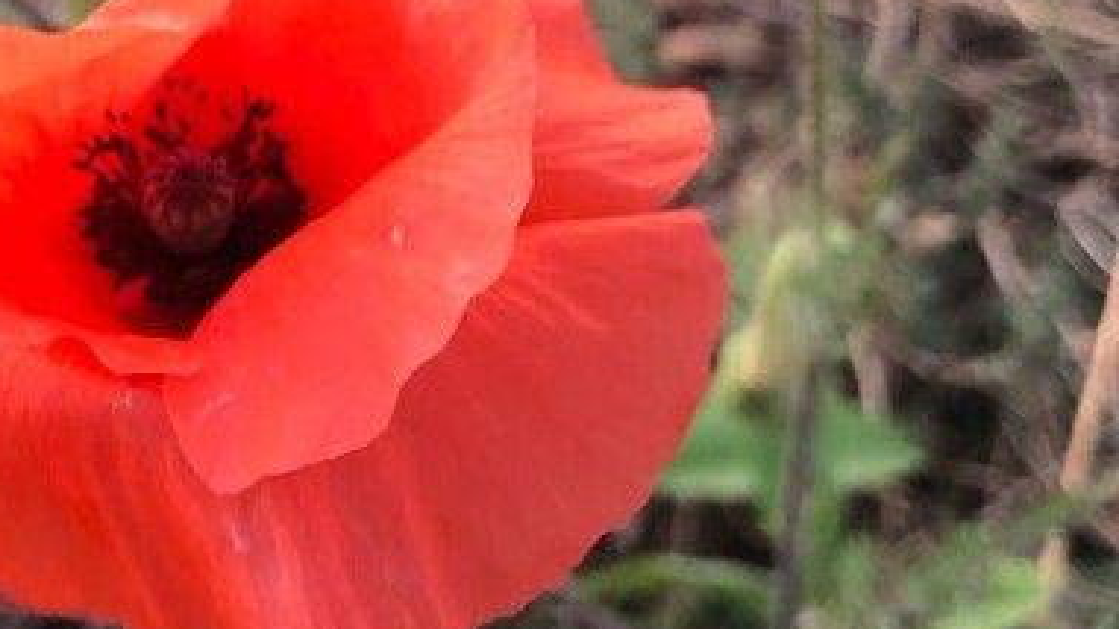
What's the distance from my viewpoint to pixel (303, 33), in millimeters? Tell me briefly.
The estimated depth of pixel (303, 33) from the camera is 315 millimeters.
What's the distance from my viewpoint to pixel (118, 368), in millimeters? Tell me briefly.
The estimated depth of pixel (118, 368) from the camera is 283 millimeters.
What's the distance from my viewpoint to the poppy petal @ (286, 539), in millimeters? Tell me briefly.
The estimated depth of the poppy petal @ (286, 539) from the camera is 284 millimeters.
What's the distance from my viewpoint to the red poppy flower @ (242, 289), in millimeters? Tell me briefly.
The estimated depth of the red poppy flower @ (242, 289) from the camera is 293 millimeters.
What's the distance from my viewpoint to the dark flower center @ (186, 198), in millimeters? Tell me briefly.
The estimated depth of the dark flower center @ (186, 198) from the camera is 310 millimeters.
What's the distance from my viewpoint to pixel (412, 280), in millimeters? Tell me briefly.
The estimated depth of pixel (412, 280) from the camera is 278 millimeters.
